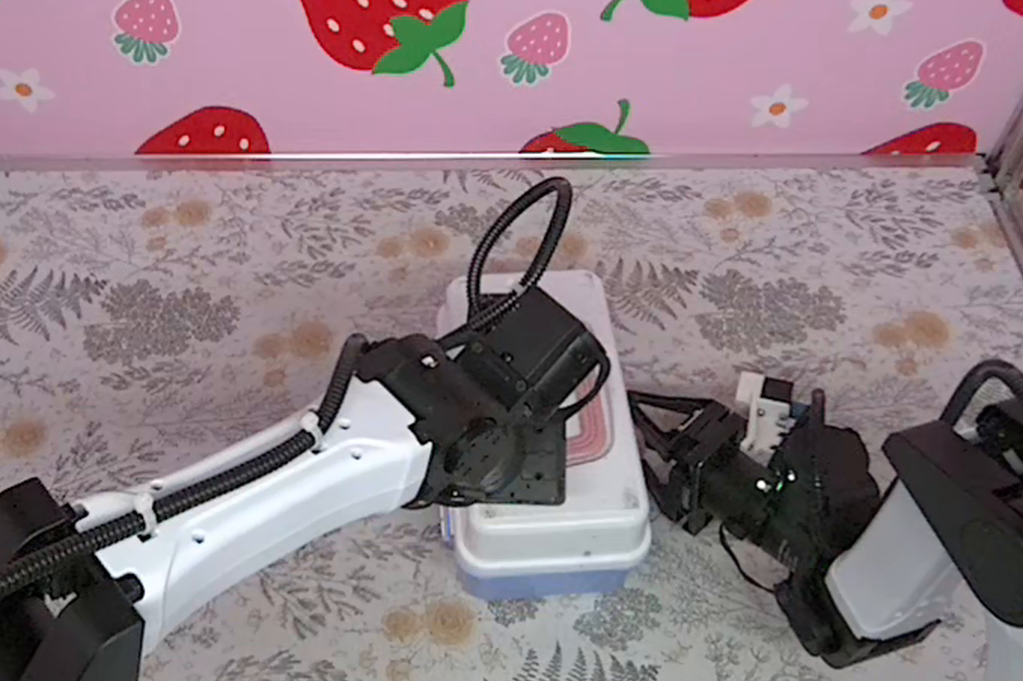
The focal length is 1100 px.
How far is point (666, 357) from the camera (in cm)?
108.0
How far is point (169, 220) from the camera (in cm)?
119.1
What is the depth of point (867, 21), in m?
1.142
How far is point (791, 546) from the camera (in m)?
0.835
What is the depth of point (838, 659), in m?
0.774
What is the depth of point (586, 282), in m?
0.972
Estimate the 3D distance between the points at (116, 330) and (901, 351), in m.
0.778
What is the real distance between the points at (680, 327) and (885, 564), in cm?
41.8
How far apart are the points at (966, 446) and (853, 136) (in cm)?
74.0
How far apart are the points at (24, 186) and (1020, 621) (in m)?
1.045
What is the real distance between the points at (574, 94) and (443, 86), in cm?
14.5
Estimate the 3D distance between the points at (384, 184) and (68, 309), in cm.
36.3
